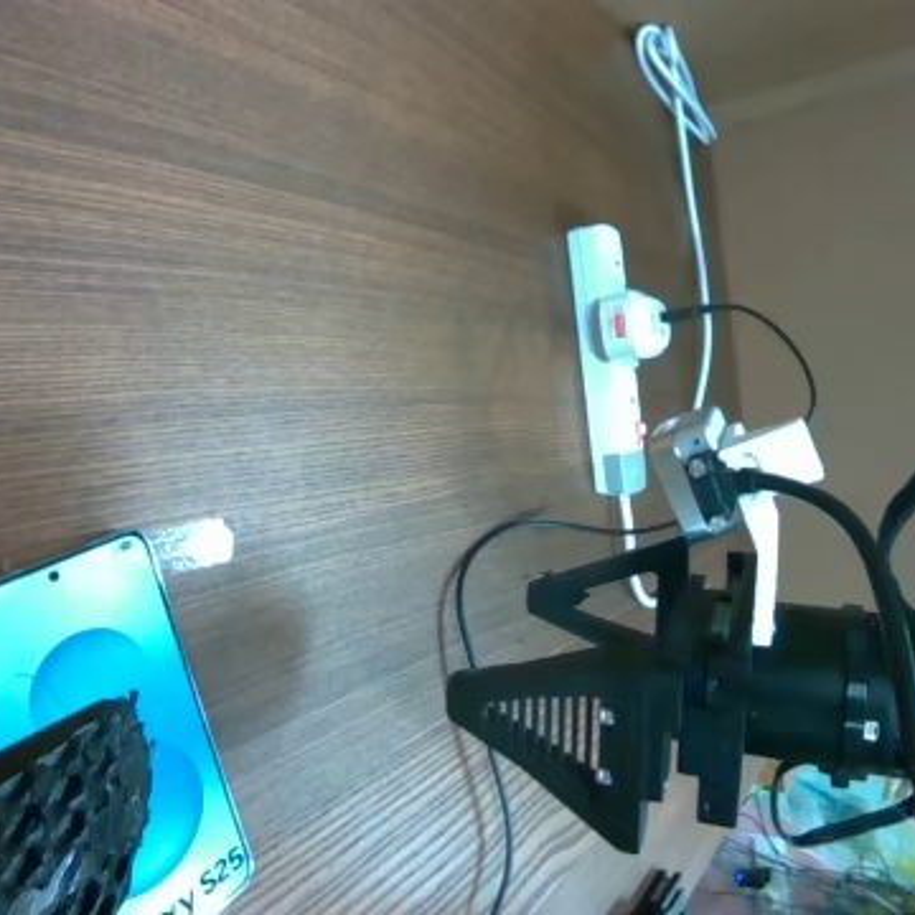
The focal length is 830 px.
left or right for the phone @ (59, 639)
Reply in plain English.
Left!
How far forward is the phone @ (59, 639), measured from the fingertips along where the gripper points? Roughly is fine. Reply in plain English.
14 centimeters from the fingertips.
